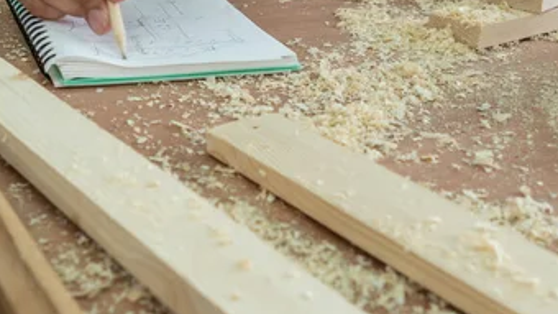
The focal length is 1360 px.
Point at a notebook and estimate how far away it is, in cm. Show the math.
Pixel: (156, 38)
Endpoints: (28, 41), (288, 48)
Size in pixels = √((288 - 28)² + (48 - 41)²) = 260 px
True size ≈ 19.2 cm
Depth = focal length · true size / size in pixels = 1360 · 19.2 / 260 = 100.4 cm
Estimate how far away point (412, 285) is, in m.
0.785
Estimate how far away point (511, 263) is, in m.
0.779
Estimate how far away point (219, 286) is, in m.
0.754
